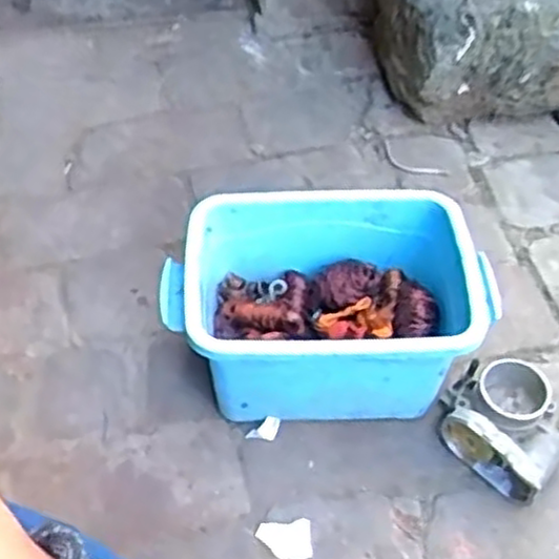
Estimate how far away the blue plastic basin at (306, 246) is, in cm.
76.5
